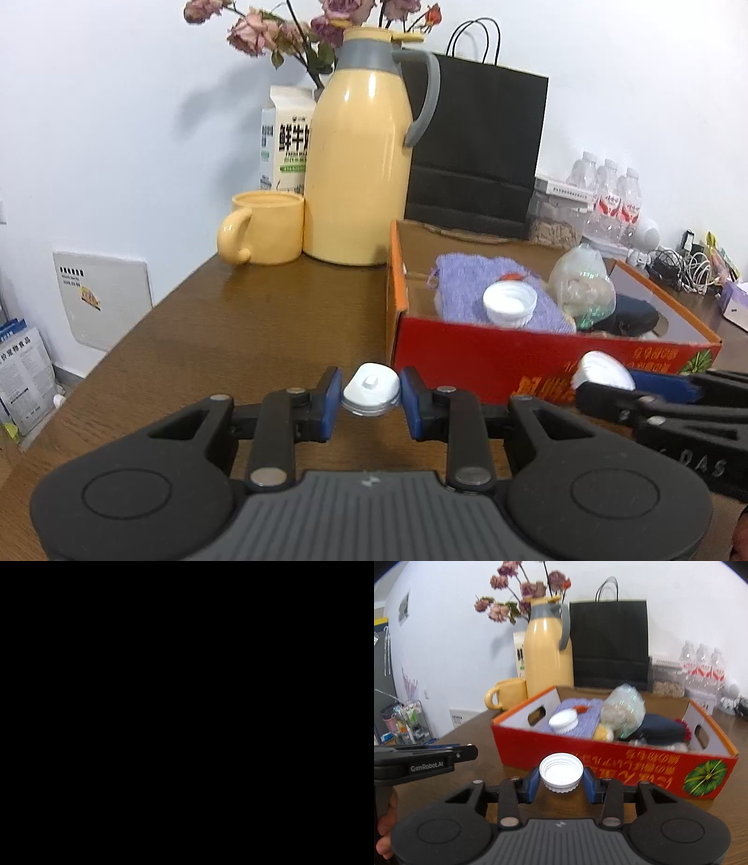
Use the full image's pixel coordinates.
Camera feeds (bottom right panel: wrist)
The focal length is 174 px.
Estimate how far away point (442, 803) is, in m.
0.058
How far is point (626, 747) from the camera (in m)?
0.165
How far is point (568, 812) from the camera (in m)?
0.176
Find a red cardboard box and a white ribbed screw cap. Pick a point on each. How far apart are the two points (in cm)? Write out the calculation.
Red cardboard box: pixel (610, 760), depth ≈ 17.9 cm
White ribbed screw cap: pixel (561, 775), depth ≈ 13.6 cm
Offset across the image ≈ 5.3 cm
Depth offset = 17.9 - 13.6 = 4.3 cm
Total distance = √(offset across the image² + depth offset²) = √(5.3² + 4.3²) = 6.8 cm
